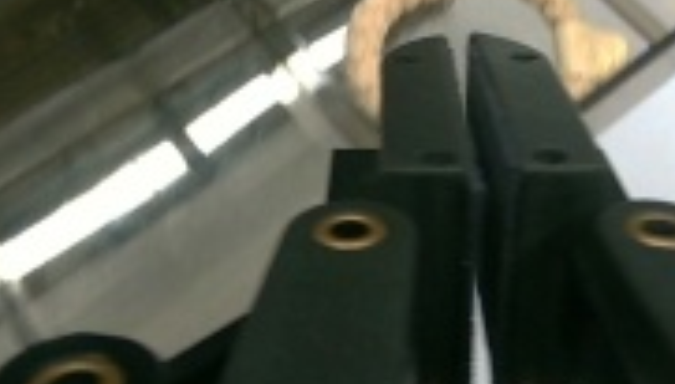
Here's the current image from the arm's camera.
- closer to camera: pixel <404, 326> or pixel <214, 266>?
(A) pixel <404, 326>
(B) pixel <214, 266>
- A
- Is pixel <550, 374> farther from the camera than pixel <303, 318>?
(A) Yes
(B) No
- A
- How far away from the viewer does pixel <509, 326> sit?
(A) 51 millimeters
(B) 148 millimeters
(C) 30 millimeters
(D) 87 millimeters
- D
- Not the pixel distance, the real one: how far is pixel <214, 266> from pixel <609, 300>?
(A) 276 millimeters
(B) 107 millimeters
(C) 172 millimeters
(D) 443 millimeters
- C
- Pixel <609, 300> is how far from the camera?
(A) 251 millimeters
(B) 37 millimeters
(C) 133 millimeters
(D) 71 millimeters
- D
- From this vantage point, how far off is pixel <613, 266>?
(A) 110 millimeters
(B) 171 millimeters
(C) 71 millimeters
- C
